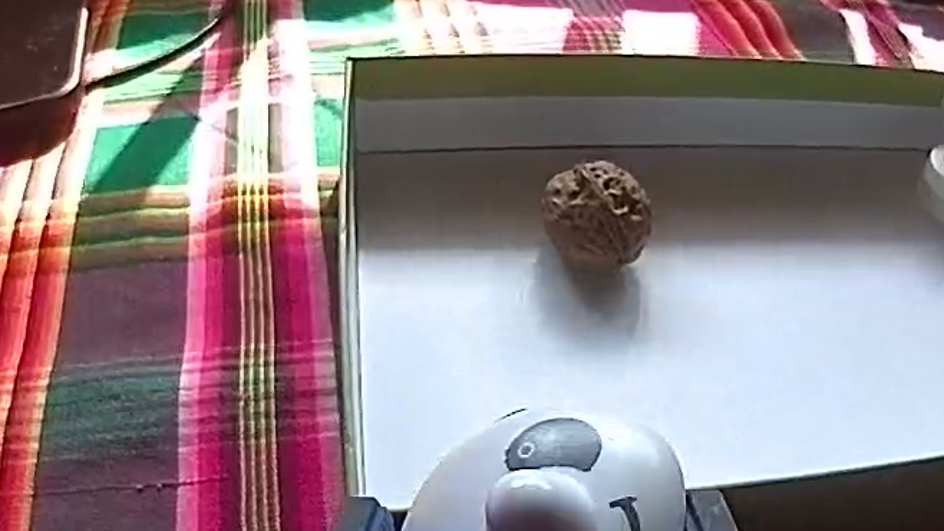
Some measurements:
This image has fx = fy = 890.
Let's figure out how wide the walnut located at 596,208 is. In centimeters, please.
Probably around 2.8 centimeters.
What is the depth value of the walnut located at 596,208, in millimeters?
Approximately 228 millimeters.
